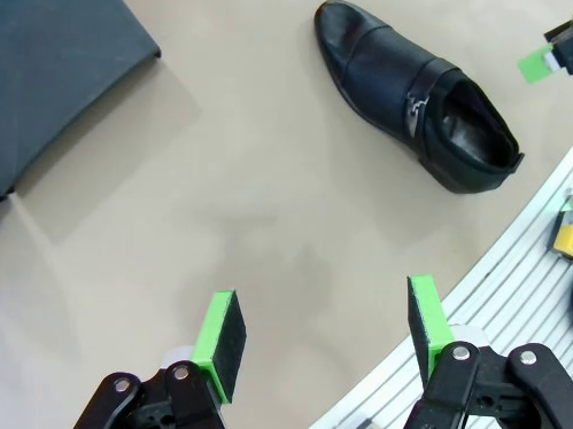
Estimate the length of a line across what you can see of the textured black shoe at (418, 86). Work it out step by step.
Real span ≈ 9.8 cm
Opposite edges: (382, 130), (442, 58)
Apparent span = √((442 − 382)² + (130 − 58)²) = 94 px
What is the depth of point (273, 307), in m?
0.413
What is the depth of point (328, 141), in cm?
44.6
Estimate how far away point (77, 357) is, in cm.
36.2
